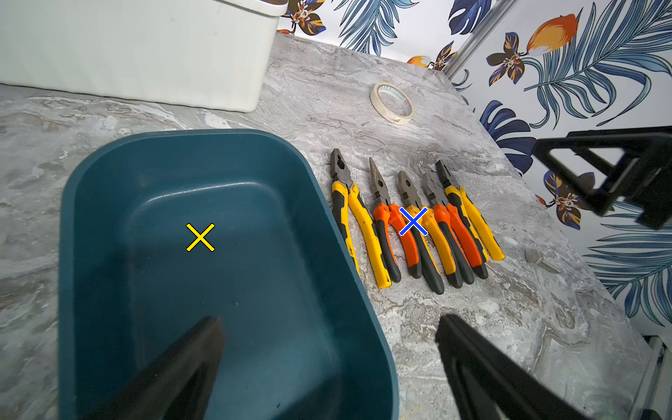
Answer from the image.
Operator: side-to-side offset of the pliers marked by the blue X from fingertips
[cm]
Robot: Right 10.9 cm.
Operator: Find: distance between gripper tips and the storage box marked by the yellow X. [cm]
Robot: 16.3 cm.
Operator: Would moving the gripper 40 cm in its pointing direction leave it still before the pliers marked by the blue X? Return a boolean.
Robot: False
